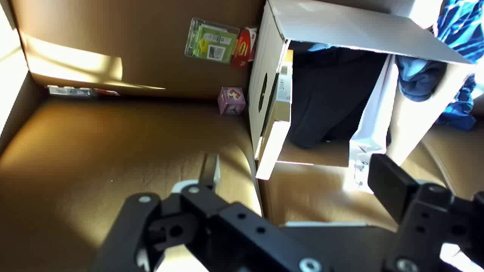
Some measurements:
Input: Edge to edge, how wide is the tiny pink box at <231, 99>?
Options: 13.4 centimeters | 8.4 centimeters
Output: 8.4 centimeters
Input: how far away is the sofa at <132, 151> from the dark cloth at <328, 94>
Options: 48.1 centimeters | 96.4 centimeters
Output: 48.1 centimeters
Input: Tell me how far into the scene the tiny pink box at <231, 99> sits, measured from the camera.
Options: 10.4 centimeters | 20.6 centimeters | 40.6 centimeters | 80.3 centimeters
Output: 80.3 centimeters
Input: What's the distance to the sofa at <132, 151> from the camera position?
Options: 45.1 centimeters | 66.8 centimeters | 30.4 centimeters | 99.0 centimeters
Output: 66.8 centimeters
